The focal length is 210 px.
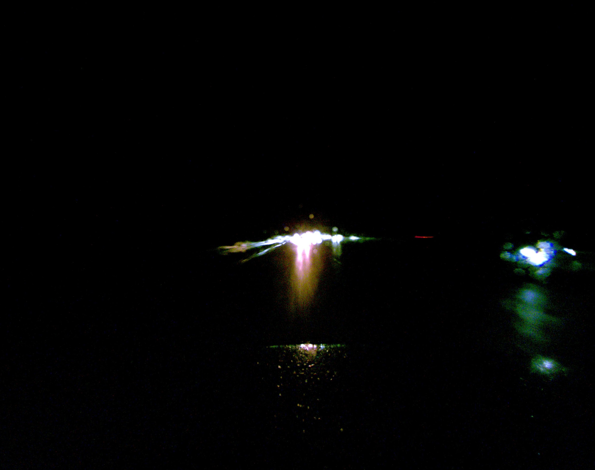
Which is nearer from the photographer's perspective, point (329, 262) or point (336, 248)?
point (329, 262)

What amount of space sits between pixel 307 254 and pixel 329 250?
4.65m

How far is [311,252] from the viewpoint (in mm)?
19496

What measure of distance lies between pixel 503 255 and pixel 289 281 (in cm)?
872

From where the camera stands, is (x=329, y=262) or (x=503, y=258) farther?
(x=329, y=262)

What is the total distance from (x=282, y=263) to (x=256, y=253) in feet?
28.5

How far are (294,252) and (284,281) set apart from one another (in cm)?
1318

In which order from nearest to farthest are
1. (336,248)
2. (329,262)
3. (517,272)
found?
(517,272), (329,262), (336,248)

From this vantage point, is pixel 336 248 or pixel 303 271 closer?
pixel 303 271

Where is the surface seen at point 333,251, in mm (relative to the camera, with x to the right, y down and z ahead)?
(3362, 1355, 20142)

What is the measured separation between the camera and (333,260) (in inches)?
530

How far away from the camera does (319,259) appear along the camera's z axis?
14.4 m

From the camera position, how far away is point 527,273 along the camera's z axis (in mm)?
7705

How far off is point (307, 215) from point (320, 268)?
24.6 feet

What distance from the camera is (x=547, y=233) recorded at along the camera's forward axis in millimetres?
35459

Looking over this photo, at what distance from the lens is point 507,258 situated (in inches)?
324

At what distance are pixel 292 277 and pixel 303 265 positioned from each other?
133 inches

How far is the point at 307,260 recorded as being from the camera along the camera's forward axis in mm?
13823

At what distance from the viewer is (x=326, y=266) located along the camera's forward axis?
11.0 meters

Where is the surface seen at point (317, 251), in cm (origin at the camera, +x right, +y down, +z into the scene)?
(188, 140, 2060)

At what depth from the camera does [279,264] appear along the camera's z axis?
12.3 meters

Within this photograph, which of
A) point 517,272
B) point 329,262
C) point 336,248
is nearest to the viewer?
point 517,272

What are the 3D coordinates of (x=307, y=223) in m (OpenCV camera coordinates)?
(0.14, -0.21, 3.17)
